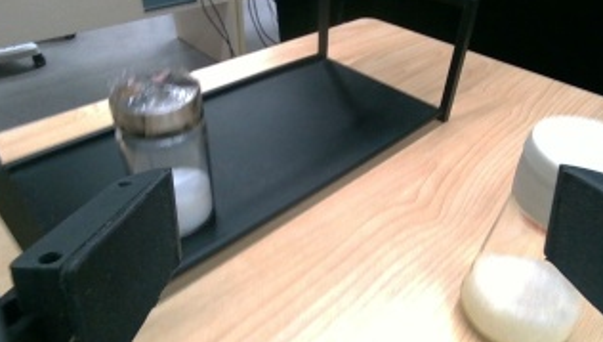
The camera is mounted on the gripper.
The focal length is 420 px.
What's the camera's distance to the surface at <241, 230> (centimeters)?
=> 31
What distance separates the surface at <437, 109> from the camera (centimeters)?
=> 46
Check which of the surface at <268, 161> and the surface at <474, 69> is farther from the camera.
=> surface at <474, 69>
Which is further off, the surface at <123, 144> or the surface at <115, 29>?
=> surface at <115, 29>
What's the z-distance of the surface at <260, 85> from the camera (centimeters)?
=> 51
How far apart, point to point, are the surface at <123, 144> and the surface at <268, 161> (centimeters)?
=> 14
